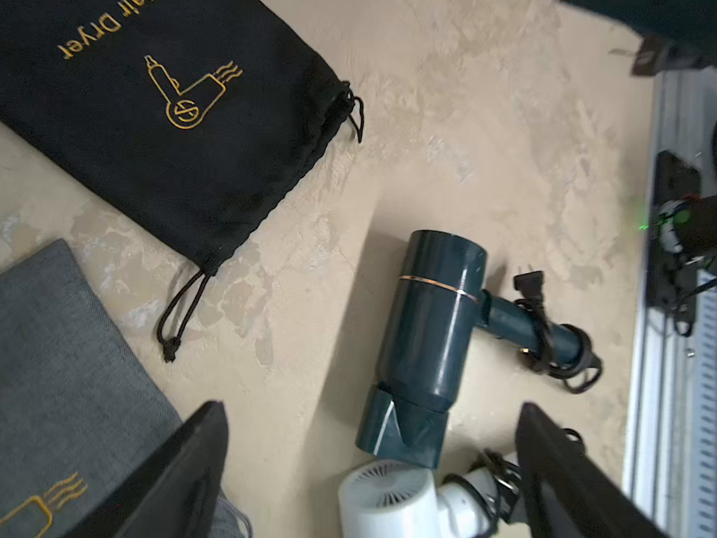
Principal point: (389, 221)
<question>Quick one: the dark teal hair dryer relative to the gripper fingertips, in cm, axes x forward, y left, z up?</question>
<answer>(17.1, -5.1, -1.1)</answer>
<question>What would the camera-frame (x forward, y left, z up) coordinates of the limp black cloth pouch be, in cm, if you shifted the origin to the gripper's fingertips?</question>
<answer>(19.2, 19.8, 17.1)</answer>
